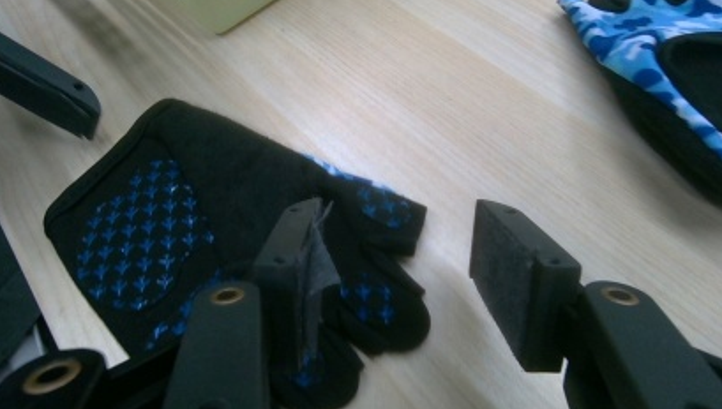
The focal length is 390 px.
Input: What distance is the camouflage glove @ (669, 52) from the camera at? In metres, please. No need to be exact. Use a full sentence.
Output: The camera sees the camouflage glove @ (669, 52) at a depth of 0.13 m.
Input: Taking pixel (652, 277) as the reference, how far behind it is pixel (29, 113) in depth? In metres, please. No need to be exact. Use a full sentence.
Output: Pixel (29, 113) is farther from the camera than pixel (652, 277) by 0.05 m.
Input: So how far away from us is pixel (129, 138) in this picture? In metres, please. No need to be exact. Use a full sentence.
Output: The depth at pixel (129, 138) is 0.14 m.
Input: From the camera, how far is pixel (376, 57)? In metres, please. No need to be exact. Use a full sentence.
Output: Relative to the camera, pixel (376, 57) sits at a depth of 0.17 m.
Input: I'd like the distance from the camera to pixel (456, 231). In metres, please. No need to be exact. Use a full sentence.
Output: The camera sees pixel (456, 231) at a depth of 0.13 m.
